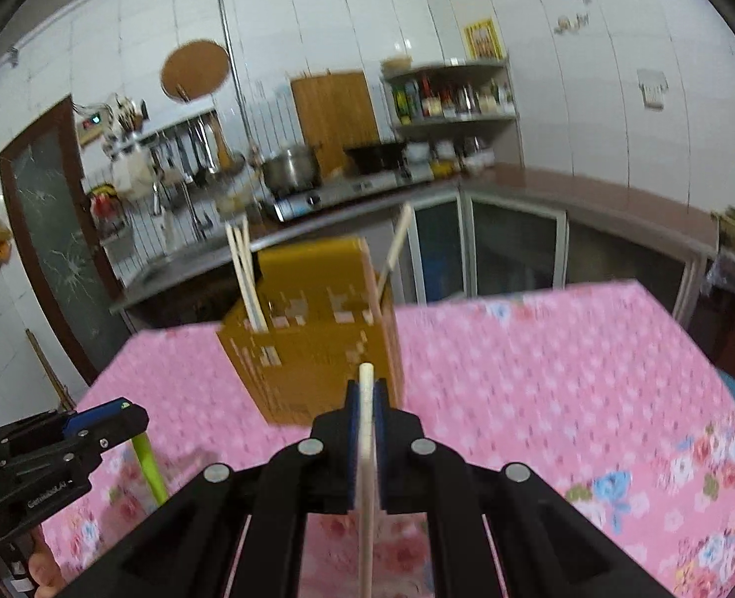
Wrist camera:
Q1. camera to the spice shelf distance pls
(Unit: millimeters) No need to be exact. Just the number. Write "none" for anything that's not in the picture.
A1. 1395

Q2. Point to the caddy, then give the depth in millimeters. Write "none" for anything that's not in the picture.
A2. x=314, y=339, 233 mm

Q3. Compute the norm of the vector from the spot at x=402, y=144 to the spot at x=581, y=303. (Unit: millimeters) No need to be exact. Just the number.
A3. 1160

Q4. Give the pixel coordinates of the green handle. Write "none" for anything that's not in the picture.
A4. x=150, y=463

